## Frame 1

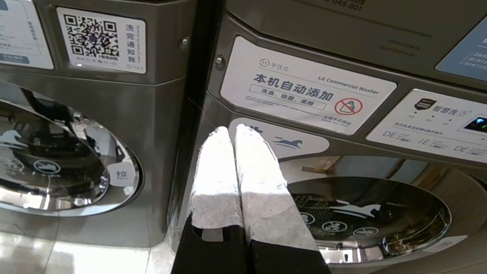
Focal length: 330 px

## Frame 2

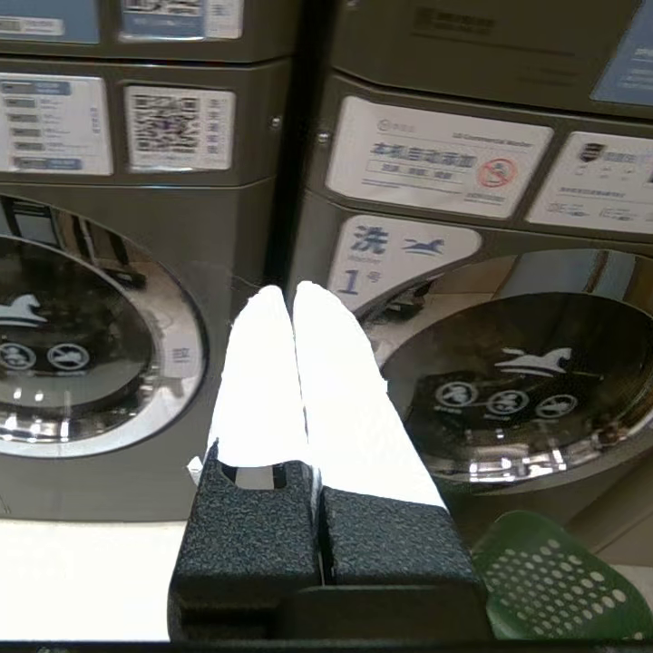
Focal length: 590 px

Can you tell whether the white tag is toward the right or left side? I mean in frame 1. Right.
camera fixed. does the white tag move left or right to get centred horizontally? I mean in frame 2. Left.
